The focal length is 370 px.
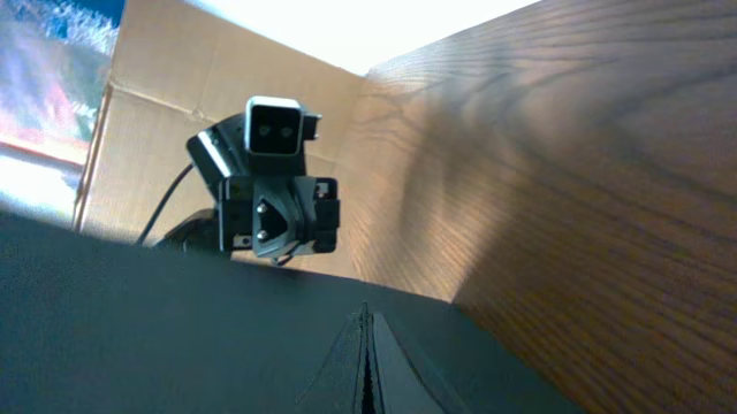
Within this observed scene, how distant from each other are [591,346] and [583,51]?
19.4 centimetres

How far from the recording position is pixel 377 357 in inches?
2.74

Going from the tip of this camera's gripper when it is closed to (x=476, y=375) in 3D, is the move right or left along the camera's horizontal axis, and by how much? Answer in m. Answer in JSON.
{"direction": "right", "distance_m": 0.061}

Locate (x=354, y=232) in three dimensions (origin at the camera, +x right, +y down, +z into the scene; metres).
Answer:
(-0.018, 0.047, 0.631)

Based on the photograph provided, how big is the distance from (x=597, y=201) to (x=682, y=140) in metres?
0.049

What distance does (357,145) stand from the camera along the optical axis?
0.774 metres

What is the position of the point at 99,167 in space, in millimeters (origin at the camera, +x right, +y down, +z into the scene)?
(-584, -83, 814)

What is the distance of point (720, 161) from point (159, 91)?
90.9 centimetres

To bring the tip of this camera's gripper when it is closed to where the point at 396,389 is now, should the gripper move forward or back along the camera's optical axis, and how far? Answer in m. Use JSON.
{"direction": "back", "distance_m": 0.035}

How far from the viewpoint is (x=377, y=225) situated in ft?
1.751

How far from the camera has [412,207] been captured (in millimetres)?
443

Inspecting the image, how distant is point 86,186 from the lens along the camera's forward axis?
817mm

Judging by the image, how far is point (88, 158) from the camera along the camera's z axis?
2.644ft

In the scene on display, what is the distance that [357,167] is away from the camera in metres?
0.726

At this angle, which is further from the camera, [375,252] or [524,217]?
[375,252]

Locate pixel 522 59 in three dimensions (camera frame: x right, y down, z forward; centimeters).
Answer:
(13.5, -12.5, 31.9)

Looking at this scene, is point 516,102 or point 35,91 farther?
point 35,91

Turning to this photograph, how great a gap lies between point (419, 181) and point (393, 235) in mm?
77

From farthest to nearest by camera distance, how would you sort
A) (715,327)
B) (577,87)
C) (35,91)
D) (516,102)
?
(35,91)
(516,102)
(577,87)
(715,327)

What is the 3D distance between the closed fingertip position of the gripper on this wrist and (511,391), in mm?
141

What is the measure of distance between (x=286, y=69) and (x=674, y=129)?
79.6 centimetres

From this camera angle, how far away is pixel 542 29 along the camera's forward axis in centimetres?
30.3

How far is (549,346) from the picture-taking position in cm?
21.5

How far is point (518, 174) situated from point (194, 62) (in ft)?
2.528

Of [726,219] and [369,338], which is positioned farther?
[726,219]

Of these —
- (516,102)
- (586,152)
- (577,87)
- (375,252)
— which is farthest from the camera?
(375,252)

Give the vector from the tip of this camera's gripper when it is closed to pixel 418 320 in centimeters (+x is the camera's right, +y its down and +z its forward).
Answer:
(3.9, 4.8, 17.2)
